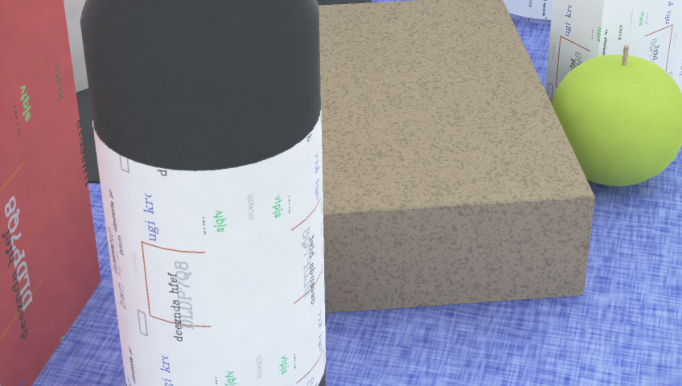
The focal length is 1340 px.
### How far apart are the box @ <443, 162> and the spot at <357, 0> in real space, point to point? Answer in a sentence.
A straight line from the box @ <443, 162> to the spot at <357, 0> would be 0.288 m long.

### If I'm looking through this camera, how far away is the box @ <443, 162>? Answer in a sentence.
Relative to the camera, the box @ <443, 162> sits at a depth of 0.596 m.

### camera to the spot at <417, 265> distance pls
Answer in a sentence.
The camera's distance to the spot at <417, 265> comes out to 0.584 m.

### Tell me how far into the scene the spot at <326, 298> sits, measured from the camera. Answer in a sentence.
The depth of the spot at <326, 298> is 0.588 m.

